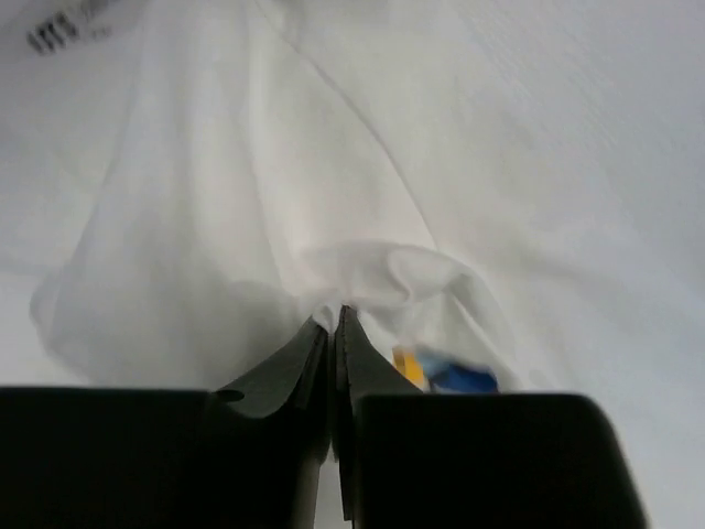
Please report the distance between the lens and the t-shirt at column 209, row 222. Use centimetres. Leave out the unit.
19.2
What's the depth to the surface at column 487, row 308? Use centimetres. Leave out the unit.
20.1
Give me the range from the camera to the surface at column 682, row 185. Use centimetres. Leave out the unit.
21.8
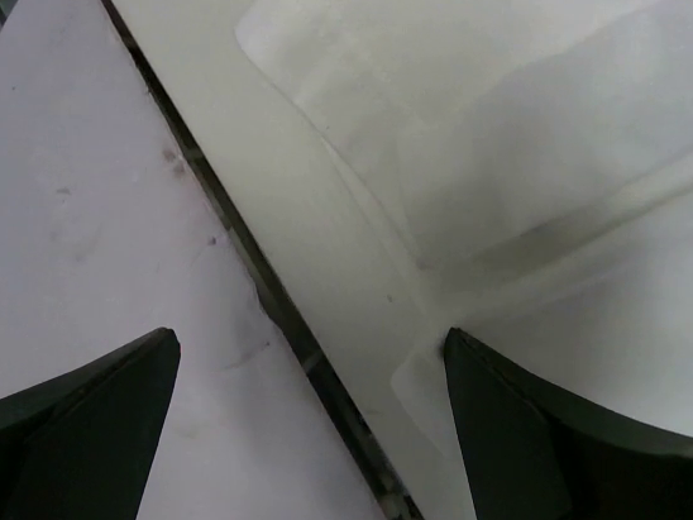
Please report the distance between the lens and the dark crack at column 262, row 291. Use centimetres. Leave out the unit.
19.0
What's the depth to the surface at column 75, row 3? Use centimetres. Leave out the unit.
18.9
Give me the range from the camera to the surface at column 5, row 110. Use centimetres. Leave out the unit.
22.3
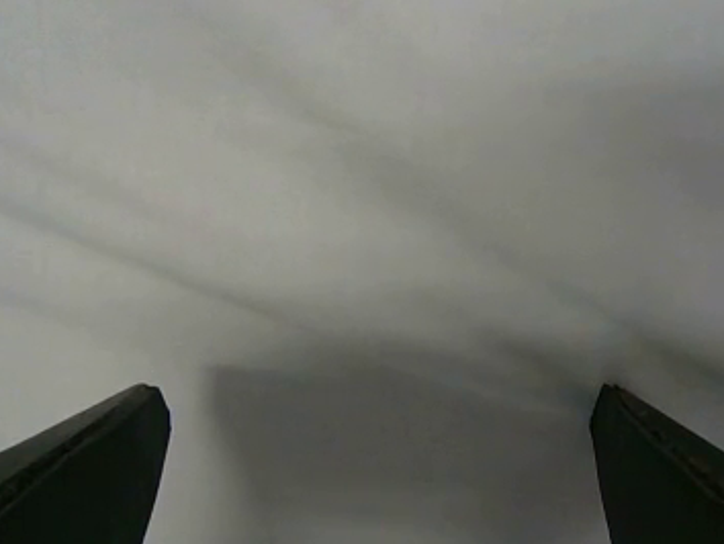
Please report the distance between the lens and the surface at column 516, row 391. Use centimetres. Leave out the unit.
14.7
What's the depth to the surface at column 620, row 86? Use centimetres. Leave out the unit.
12.9
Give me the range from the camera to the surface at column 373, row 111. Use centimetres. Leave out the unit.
14.1
